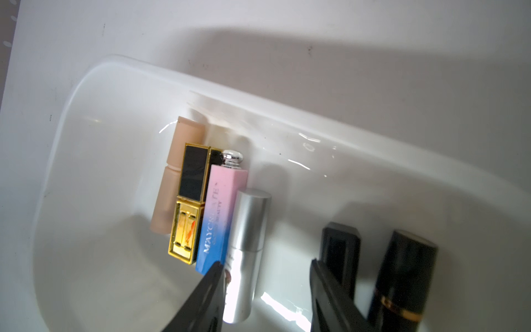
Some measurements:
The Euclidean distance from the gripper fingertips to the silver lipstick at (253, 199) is 3.7 centimetres.
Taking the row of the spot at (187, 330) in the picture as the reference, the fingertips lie above it.
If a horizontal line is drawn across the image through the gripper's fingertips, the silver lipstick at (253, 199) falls above it.
